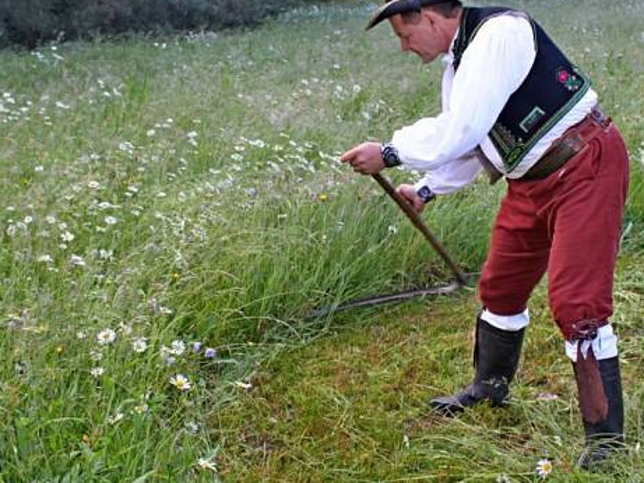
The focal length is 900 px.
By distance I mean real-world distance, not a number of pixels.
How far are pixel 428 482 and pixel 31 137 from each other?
3.71 metres

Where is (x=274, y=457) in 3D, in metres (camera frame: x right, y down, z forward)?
(-0.17, 0.79, 3.34)

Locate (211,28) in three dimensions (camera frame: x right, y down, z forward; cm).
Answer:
(-185, -357, 1507)

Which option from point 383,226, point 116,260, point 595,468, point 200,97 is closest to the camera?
point 595,468

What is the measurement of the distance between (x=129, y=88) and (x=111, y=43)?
172 inches

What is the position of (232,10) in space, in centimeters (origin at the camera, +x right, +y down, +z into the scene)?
(-152, -393, 1529)

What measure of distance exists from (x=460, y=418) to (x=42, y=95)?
454cm

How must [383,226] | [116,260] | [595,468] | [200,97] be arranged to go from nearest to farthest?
1. [595,468]
2. [116,260]
3. [383,226]
4. [200,97]

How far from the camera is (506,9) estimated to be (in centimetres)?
309

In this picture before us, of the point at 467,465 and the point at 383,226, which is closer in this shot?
the point at 467,465

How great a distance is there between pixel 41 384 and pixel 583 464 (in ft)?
6.06

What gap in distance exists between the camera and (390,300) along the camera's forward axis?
15.3ft

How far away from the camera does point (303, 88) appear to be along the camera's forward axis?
305 inches

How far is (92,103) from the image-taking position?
6817 millimetres

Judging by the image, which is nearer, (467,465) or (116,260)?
(467,465)

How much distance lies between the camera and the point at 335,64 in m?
9.01

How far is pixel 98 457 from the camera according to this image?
109 inches

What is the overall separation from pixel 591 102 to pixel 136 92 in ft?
16.3

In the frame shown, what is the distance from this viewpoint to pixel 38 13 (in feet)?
41.4

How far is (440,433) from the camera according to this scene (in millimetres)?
3473

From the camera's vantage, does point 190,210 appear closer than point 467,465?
No

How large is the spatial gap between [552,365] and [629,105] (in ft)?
12.6

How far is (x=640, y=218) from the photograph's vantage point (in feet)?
18.5
